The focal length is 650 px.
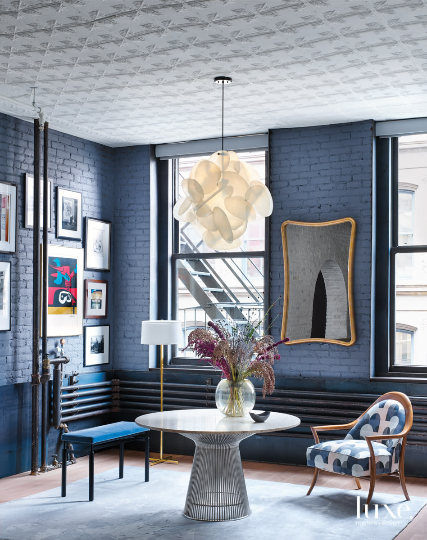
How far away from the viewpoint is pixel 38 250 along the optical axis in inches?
245

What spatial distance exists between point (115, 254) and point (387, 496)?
12.9 feet

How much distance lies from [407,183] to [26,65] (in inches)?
146

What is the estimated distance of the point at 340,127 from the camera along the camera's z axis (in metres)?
6.49

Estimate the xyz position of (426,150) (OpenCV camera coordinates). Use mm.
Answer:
(2074, -1161, 6367)

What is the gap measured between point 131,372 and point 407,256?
325 centimetres

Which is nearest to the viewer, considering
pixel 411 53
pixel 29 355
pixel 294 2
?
pixel 294 2

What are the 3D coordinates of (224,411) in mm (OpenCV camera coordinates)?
(86, 1096, 5070)

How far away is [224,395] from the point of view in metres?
5.05

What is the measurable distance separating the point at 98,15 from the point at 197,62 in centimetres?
99

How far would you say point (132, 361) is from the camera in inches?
291

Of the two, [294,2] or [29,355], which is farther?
[29,355]

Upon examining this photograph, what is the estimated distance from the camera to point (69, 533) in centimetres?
443

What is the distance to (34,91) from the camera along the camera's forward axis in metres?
5.55

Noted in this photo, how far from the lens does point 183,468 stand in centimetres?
640

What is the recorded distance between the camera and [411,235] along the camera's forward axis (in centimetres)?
641

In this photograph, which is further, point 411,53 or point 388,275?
point 388,275

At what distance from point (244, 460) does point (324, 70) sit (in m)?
3.92

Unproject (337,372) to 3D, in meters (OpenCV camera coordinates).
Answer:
(1.21, 1.01, 6.39)

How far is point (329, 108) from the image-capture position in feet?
19.7

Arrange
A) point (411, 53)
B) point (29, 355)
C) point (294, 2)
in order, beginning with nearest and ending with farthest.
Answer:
point (294, 2) → point (411, 53) → point (29, 355)

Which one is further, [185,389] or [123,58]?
[185,389]

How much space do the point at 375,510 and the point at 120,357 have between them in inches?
138
